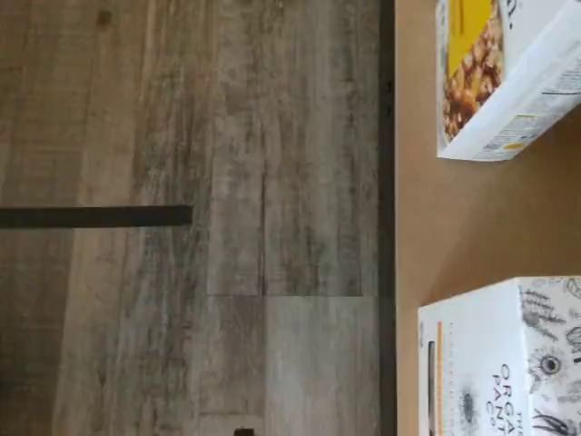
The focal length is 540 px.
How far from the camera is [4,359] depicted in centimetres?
45.8

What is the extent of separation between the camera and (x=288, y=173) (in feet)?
1.640

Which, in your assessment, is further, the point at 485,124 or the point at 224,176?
the point at 224,176

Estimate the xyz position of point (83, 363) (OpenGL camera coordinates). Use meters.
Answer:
(-0.179, -0.113, -0.459)

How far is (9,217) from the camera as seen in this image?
19.11 inches

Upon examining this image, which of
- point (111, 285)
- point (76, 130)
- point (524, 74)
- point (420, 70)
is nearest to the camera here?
point (524, 74)

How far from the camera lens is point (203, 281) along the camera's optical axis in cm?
47.6

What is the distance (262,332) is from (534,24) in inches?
12.24

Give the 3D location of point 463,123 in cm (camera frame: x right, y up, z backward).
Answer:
(11.1, 7.0, -36.9)

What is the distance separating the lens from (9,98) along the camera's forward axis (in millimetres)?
511

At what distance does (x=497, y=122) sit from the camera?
0.351 meters

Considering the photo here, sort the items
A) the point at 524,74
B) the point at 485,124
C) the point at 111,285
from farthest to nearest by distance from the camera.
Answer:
1. the point at 111,285
2. the point at 485,124
3. the point at 524,74

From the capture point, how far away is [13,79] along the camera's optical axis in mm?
515

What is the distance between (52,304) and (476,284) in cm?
34.8

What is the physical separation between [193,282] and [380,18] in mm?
309

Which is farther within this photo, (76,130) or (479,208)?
(76,130)

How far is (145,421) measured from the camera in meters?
0.449

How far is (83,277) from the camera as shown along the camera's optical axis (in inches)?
18.71

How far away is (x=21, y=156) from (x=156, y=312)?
0.190m

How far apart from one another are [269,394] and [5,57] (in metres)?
0.397

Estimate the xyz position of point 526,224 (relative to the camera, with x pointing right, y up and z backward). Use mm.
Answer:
(173, 2, -416)

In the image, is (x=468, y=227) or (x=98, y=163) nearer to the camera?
(x=468, y=227)

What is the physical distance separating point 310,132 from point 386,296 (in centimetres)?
16.6
